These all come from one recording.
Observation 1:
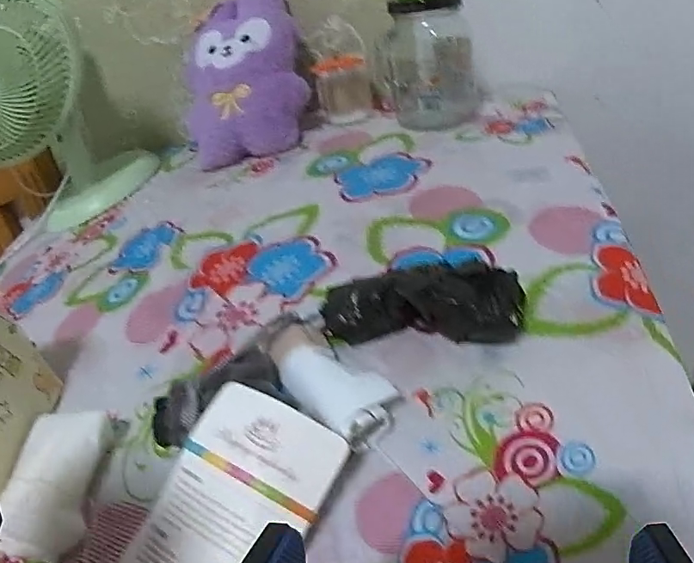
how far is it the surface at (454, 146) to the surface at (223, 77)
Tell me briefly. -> Roughly 26.4 cm.
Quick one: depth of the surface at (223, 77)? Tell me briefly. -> Approximately 54.4 cm.
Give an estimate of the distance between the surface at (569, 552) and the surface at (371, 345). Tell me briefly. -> Around 15.2 cm, point to point.
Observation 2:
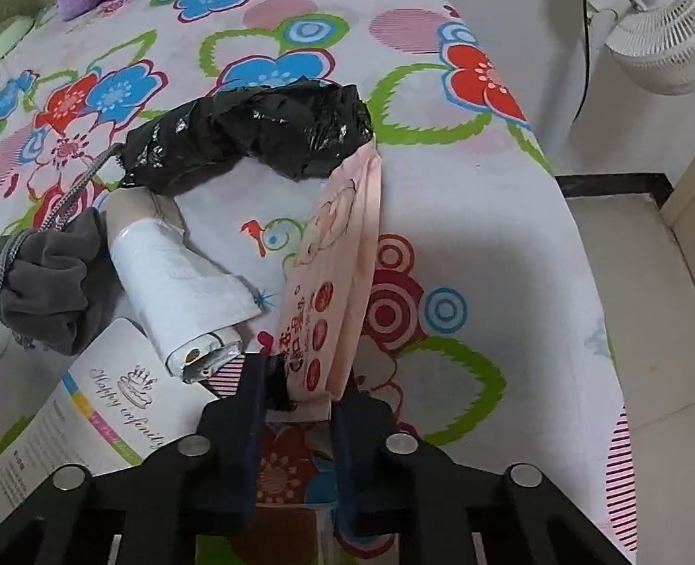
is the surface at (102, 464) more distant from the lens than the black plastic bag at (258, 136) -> no
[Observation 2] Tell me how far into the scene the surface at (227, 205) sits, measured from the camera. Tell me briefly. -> Depth: 16.3 cm.
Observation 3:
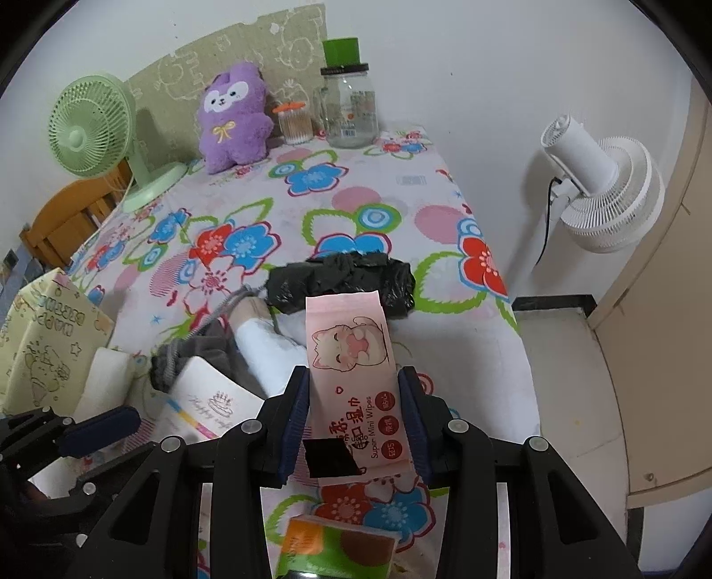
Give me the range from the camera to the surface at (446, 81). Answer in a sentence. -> The camera is 37.7 cm from the surface at (446, 81).
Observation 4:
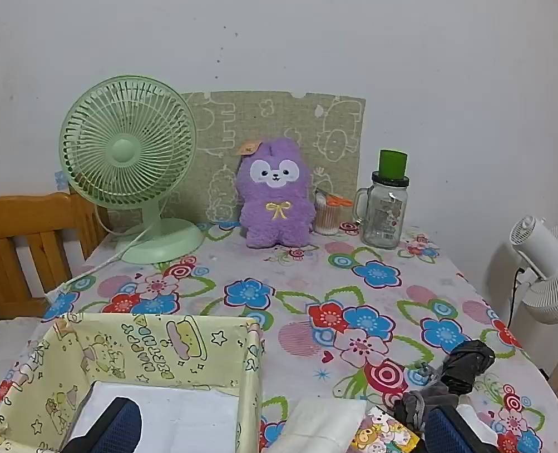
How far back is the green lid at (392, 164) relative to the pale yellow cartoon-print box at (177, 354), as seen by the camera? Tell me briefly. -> Around 30.8 cm, I think.
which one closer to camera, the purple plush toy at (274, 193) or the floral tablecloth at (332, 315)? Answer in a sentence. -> That would be the floral tablecloth.
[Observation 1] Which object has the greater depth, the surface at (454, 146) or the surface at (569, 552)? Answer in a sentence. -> I'd go with the surface at (454, 146).
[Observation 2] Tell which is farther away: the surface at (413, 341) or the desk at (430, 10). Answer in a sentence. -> That's the desk at (430, 10).
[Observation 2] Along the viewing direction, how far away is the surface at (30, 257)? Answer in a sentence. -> I'd say 12.0 cm.
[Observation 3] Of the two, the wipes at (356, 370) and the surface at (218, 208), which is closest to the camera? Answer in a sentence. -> That's the wipes at (356, 370).
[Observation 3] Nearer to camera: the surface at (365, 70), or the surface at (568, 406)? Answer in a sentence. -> The surface at (365, 70) is nearer the lens.
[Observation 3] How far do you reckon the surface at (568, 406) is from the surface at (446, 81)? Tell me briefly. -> Best guess: 107.8 cm.
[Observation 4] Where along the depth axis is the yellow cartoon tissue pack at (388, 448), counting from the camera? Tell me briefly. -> About 23.0 cm from the camera.
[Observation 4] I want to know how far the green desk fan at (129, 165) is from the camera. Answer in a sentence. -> Its depth is about 46.8 cm.
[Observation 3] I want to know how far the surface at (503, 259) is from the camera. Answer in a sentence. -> The depth is 74.8 cm.
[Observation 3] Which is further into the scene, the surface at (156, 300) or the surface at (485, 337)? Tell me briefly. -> Probably the surface at (156, 300).
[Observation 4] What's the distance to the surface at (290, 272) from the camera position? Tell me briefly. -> Depth: 55.2 cm.
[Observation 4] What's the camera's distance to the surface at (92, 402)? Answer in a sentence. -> Its depth is about 27.9 cm.
